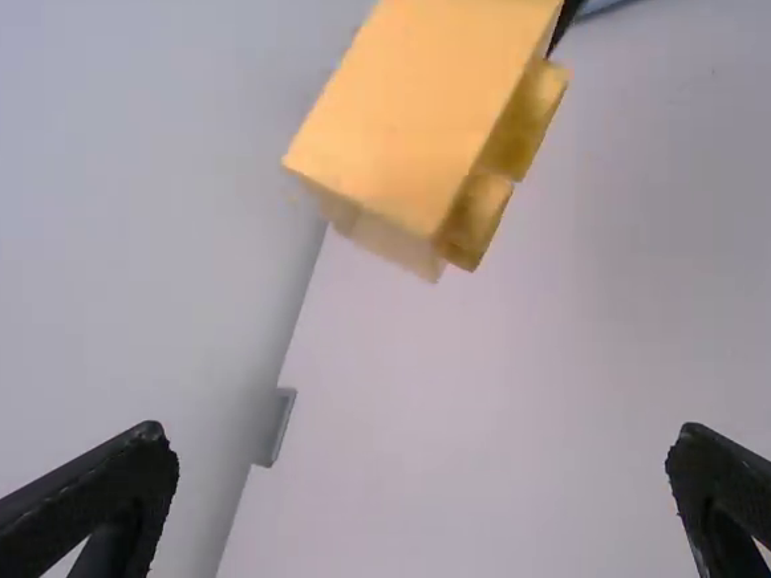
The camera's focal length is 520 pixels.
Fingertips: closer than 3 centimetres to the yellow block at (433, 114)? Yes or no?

no

